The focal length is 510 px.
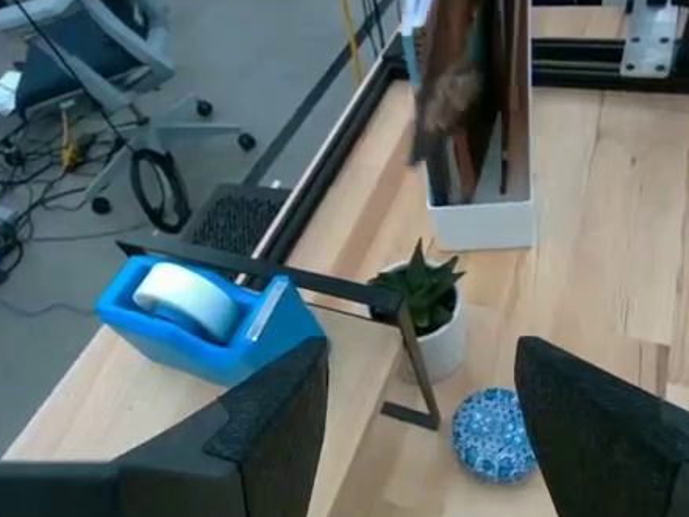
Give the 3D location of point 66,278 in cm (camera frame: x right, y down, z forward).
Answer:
(-101.4, 7.6, 191.7)

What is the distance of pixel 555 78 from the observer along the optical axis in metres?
0.60

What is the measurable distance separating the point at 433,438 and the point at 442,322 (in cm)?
9.5

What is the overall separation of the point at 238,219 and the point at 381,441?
68.2 centimetres

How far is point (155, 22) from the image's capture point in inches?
68.62

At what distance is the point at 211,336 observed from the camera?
266 mm

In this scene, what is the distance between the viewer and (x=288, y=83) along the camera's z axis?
2.37 meters

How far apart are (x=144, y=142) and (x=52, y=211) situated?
23.28 inches

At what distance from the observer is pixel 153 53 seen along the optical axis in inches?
64.89

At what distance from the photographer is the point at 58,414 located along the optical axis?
30.5 centimetres

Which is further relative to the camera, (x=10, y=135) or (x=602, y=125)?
(x=10, y=135)

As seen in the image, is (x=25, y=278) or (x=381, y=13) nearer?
(x=25, y=278)

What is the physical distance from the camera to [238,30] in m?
2.81

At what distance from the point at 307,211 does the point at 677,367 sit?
1.246ft

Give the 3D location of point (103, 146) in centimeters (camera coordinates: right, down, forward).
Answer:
(-110.3, -51.6, 241.7)

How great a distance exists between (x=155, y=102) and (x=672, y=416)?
9.132ft

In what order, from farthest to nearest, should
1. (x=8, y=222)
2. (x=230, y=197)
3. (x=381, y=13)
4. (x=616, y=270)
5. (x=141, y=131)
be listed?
1. (x=381, y=13)
2. (x=8, y=222)
3. (x=141, y=131)
4. (x=230, y=197)
5. (x=616, y=270)

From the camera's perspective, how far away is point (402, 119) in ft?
2.08

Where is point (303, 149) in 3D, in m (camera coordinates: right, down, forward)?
(-0.157, -0.432, 2.035)

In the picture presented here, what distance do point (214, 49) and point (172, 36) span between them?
1.266ft

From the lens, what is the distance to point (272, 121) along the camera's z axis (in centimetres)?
221.0

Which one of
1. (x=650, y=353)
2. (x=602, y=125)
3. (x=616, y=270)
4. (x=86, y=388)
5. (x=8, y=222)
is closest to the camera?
(x=86, y=388)

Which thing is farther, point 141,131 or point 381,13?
point 381,13
